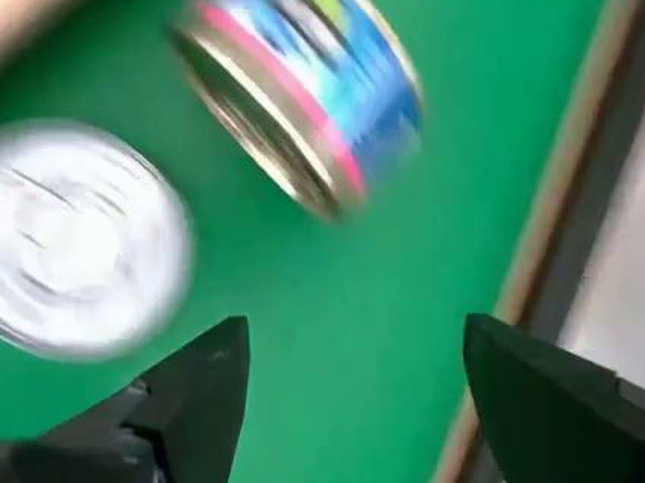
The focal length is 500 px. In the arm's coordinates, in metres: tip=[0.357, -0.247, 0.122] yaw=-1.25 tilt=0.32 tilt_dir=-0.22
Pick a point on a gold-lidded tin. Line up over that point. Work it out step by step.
Gold-lidded tin: pixel (301, 73)
Going straight down, the gripper lands at: (281, 277)
Gap right in the picture ≈ -0.006 m (measured in the arm's xy plane; from this camera angle, the point appears right of the landing spot)
Gap up in the picture ≈ 0.066 m
Picture right, in the arm's axes = (cos(yaw), sin(yaw)) = (cos(-1.25), sin(-1.25)) = (0.315, -0.949)
Picture up, in the arm's axes = (-sin(yaw), cos(yaw)) = (0.949, 0.315)
Move = gap right · picture right + gap up · picture up = -0.006 · (0.315, -0.949) + 0.066 · (0.949, 0.315) = (0.061, 0.026) m
Target = tip + move = (0.357, -0.247) + (0.061, 0.026) = (0.418, -0.221) m
Distance to move = √(0.061² + 0.026²) = 0.066 m
Lined up before moving (within 0.02 m)? 0.066 ≥ 0.02, so no
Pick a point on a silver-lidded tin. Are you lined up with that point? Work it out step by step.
Silver-lidded tin: pixel (62, 242)
Going straight down, the gripper lands at: (281, 277)
Gap right in the picture ≈ -0.086 m
Gap up in the picture ≈ 0.018 m
Picture right, in the arm's axes = (cos(yaw), sin(yaw)) = (cos(-1.25), sin(-1.25)) = (0.315, -0.949)
Picture up, in the arm's axes = (-sin(yaw), cos(yaw)) = (0.949, 0.315)
Move = gap right · picture right + gap up · picture up = -0.086 · (0.315, -0.949) + 0.018 · (0.949, 0.315) = (-0.010, 0.087) m
Target = tip + move = (0.357, -0.247) + (-0.010, 0.087) = (0.347, -0.160) m
Distance to move = √((-0.010)² + 0.087²) = 0.088 m
Lined up (within 0.02 m)? 0.088 ≥ 0.02, so no
